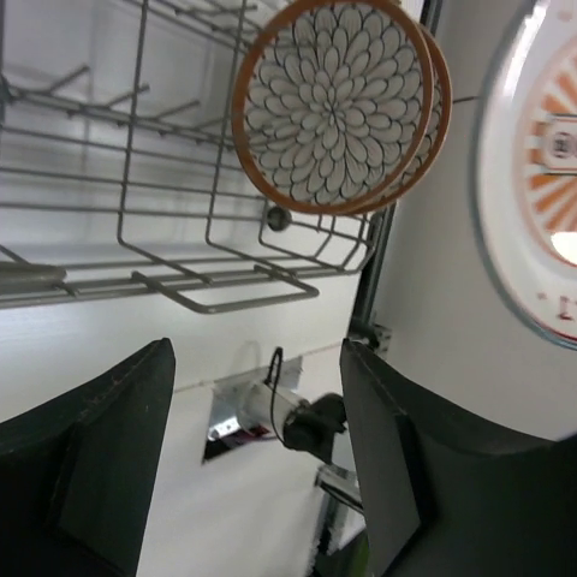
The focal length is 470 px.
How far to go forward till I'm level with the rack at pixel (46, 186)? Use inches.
approximately 9.4 in

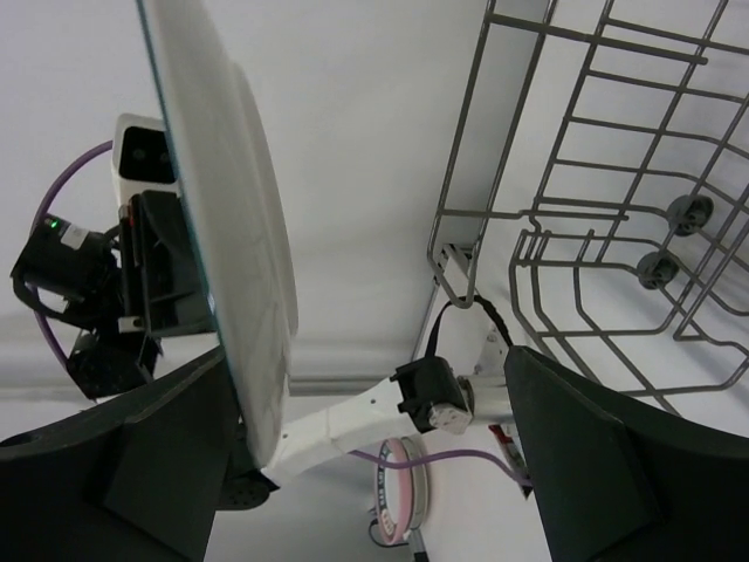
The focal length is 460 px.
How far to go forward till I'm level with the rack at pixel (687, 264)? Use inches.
approximately 7.1 in

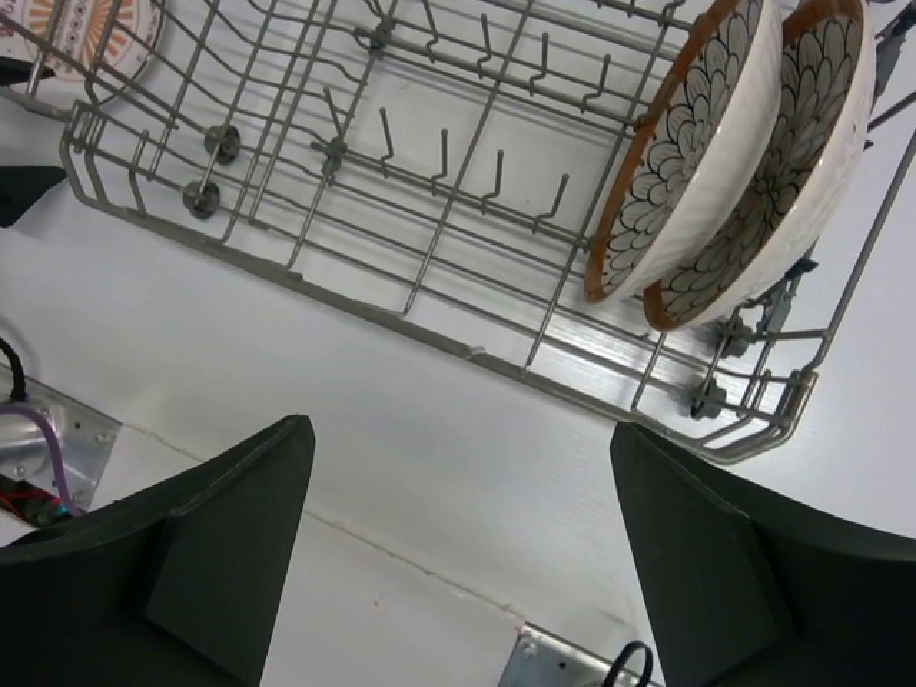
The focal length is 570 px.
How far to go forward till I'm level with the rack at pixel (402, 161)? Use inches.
approximately 14.4 in

